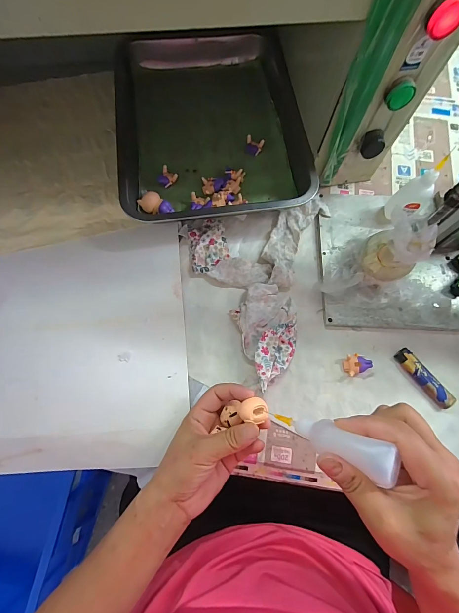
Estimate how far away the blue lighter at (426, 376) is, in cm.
35.7
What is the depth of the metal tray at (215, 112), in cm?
44.3
